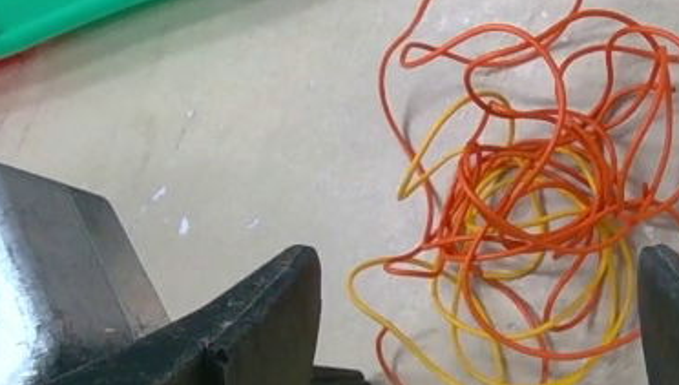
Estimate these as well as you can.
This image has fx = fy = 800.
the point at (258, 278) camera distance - 12.9 cm
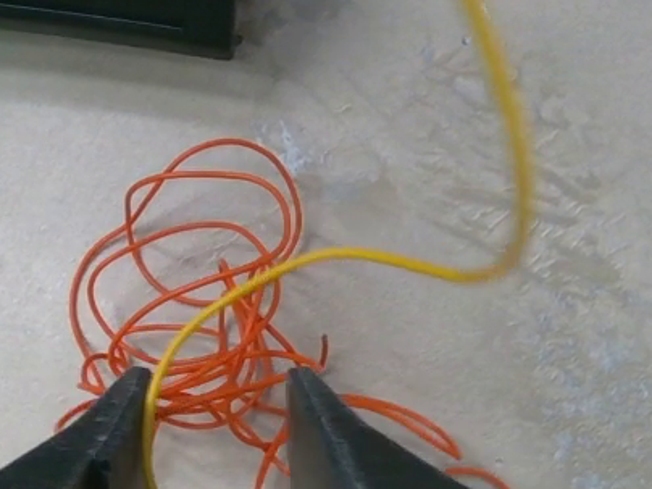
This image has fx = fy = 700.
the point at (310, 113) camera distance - 24.8 cm
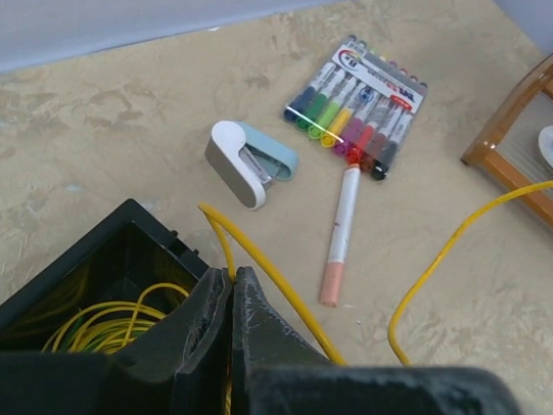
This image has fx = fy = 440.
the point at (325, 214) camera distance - 34.4 cm
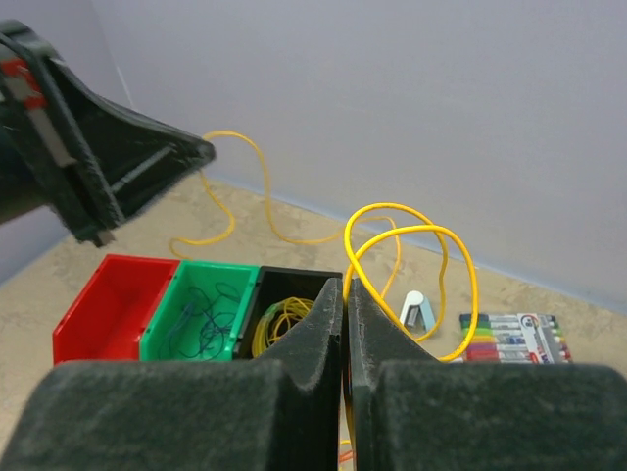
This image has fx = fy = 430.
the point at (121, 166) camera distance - 24.7 cm
